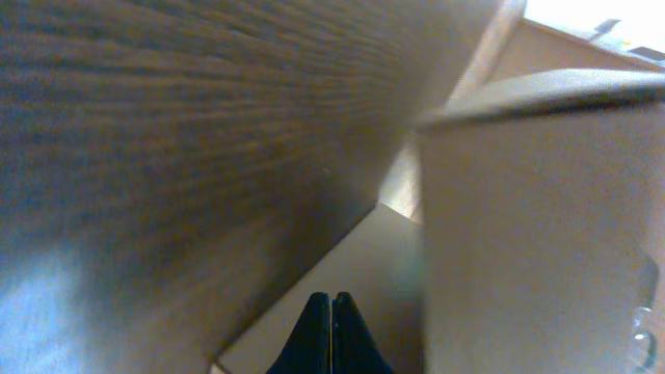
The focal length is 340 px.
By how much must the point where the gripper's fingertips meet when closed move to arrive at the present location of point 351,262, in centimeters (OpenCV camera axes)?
(1.1, 1.2, 11.2)

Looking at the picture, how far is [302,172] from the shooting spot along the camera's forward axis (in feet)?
0.389

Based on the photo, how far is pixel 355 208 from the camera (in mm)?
213

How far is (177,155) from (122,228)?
1.7 centimetres

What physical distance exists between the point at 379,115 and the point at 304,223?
0.211 feet

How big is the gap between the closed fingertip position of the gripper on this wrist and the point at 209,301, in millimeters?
40

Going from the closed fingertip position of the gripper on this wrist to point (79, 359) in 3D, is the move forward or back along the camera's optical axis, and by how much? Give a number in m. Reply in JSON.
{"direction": "back", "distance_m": 0.025}

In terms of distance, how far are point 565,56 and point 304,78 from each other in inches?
31.91

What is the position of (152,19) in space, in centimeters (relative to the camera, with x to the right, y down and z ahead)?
(-2.7, -2.4, 4.8)

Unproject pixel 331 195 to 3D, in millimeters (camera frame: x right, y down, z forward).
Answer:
(-2, 4, 160)

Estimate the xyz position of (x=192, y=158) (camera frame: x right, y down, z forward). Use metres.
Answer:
(-0.029, -0.006, 0.068)

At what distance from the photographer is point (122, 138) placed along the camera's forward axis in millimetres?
53

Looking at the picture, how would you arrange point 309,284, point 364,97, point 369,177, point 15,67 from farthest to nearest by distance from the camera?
1. point 369,177
2. point 309,284
3. point 364,97
4. point 15,67

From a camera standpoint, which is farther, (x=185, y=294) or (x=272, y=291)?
(x=272, y=291)

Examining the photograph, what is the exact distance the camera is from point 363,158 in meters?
0.176

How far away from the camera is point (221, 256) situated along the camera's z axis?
0.098 m

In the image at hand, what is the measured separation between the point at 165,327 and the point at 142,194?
49mm

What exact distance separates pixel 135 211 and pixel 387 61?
4.41 inches

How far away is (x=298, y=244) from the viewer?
0.153 meters

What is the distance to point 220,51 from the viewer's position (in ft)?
0.202

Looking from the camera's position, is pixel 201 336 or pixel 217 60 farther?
pixel 201 336

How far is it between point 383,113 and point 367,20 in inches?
2.61

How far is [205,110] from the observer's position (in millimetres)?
65

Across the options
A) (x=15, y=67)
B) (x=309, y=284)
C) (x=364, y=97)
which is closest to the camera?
(x=15, y=67)

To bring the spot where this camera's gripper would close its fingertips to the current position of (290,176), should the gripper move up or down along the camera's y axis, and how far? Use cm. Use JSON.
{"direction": "up", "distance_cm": 3.8}

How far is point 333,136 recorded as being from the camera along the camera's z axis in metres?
0.127

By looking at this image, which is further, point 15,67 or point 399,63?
point 399,63
